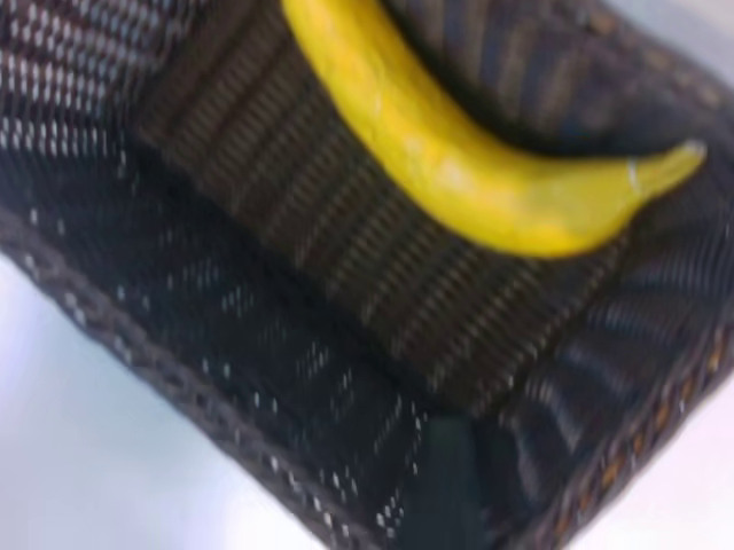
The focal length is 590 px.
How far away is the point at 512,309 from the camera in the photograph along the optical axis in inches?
11.73

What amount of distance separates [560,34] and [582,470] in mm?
157

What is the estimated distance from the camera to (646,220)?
275 millimetres

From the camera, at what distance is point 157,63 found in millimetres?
325

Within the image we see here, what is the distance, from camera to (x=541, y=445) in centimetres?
23.3

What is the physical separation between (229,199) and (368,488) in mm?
170

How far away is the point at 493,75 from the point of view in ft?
0.904

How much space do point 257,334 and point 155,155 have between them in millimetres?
126

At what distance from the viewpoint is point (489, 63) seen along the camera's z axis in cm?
27.1

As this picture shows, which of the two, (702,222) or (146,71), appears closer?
(702,222)

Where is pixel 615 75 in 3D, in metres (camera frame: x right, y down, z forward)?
(0.090, -0.069, 0.220)

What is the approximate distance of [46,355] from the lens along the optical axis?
334 millimetres

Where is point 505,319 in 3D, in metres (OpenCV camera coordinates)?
(0.068, 0.029, 0.298)

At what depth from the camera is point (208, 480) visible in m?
0.315

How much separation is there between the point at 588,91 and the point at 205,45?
8.06 inches

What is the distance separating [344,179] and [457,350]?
0.107 m

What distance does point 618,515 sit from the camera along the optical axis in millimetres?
287

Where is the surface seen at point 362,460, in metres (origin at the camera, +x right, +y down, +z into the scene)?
(-0.003, 0.083, 0.249)

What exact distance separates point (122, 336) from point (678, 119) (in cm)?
22.3
